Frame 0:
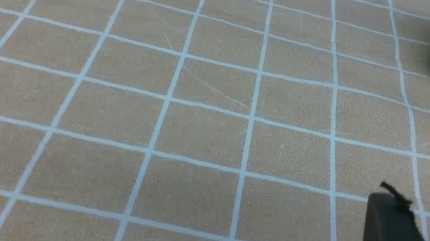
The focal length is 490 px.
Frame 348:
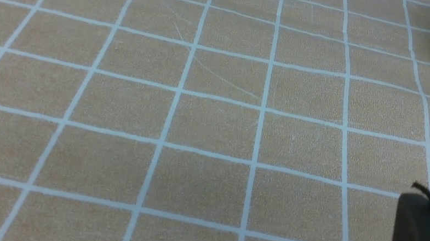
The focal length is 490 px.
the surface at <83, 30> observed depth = 11.6 inches
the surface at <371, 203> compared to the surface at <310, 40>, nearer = the surface at <371, 203>
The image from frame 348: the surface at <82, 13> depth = 12.0 inches
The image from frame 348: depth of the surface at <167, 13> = 12.5 inches
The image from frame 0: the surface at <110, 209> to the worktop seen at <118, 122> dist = 2.0 inches
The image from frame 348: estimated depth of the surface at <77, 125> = 9.8 inches
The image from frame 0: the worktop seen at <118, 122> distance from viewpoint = 10.1 inches
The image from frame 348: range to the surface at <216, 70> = 11.4 inches
